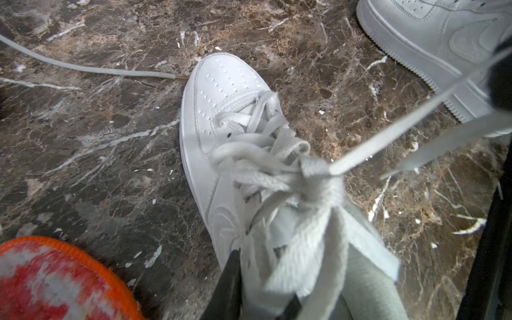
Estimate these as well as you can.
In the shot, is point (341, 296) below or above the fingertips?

Below

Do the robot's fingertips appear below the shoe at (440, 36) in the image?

Yes

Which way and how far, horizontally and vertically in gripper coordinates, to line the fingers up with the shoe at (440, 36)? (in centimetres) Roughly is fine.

Right by 25 centimetres / up by 11 centimetres

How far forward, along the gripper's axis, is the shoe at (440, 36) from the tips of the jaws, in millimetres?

217 millimetres

